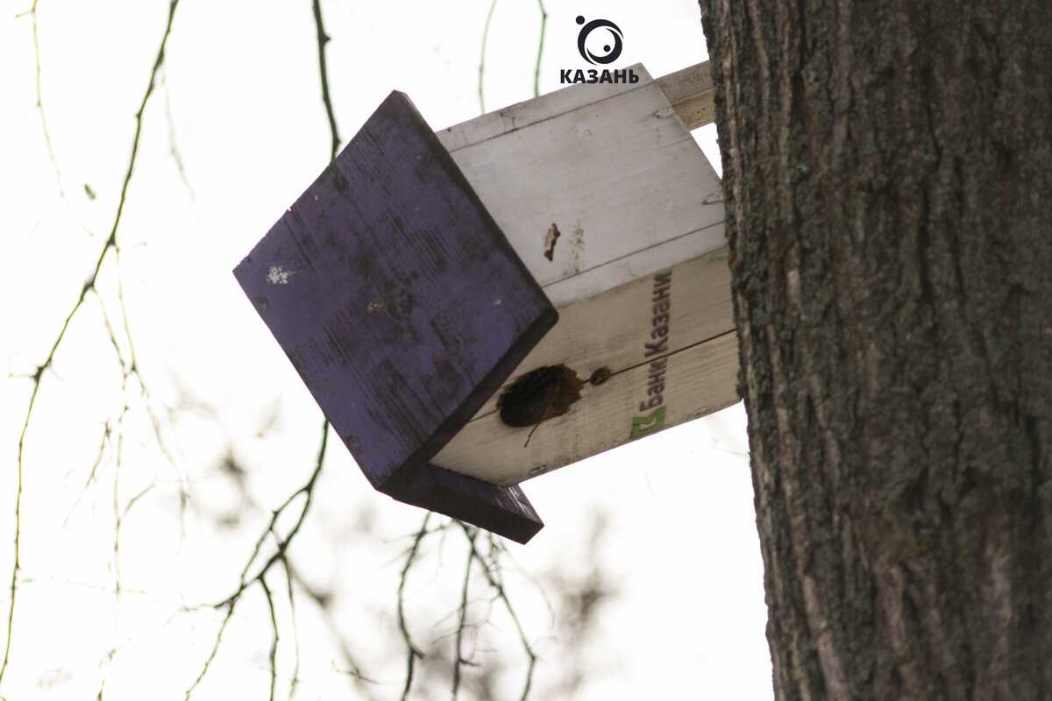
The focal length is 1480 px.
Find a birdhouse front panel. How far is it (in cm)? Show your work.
Pixel: (609, 375)
Opposite edges: (453, 470), (729, 301)
Apparent span = √((729 - 453)² + (470 - 301)²) = 324 px
Real span ≈ 21.7 cm
Distance = focal length · real span / apparent span = 1480 · 21.7 / 324 = 99.1 cm
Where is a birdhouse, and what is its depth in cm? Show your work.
Pixel: (504, 293)
Opposite edges: (298, 369), (719, 209)
Apparent span = √((719 - 298)² + (369 - 209)²) = 450 px
Real span ≈ 28.3 cm
Distance = focal length · real span / apparent span = 1480 · 28.3 / 450 = 93.1 cm
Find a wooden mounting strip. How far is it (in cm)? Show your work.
Pixel: (690, 95)
Opposite edges: (680, 70), (703, 125)
Apparent span = √((703 - 680)² + (125 - 70)²) = 60 px
Real span ≈ 3.9 cm
Distance = focal length · real span / apparent span = 1480 · 3.9 / 60 = 96.2 cm
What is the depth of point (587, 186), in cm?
93.2
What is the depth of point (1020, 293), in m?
0.725
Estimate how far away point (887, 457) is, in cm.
72.9
